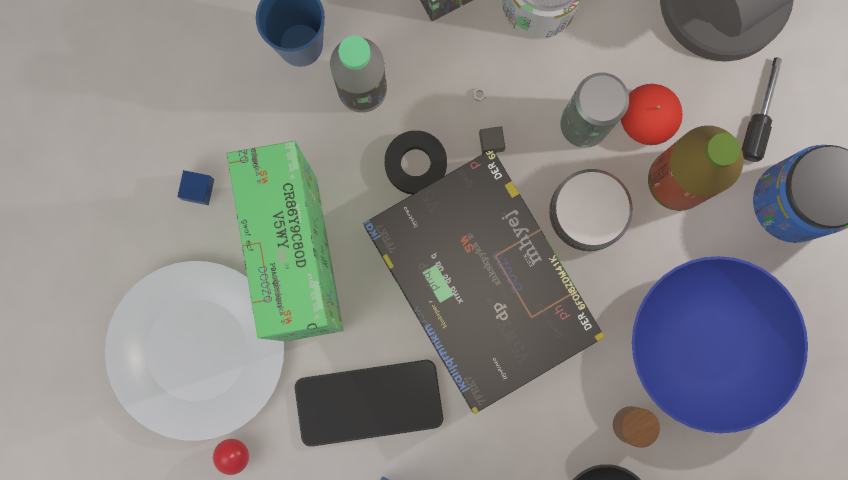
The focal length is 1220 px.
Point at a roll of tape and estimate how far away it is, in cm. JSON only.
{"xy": [407, 145], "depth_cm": 130.1}
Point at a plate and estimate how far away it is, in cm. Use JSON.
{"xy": [191, 352], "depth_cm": 129.4}
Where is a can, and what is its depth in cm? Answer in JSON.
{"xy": [591, 210], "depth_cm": 127.9}
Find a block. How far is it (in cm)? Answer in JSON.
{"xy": [492, 139], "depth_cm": 129.7}
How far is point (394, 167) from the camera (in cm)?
129.9
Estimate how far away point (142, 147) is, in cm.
131.9
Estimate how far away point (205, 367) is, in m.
1.293
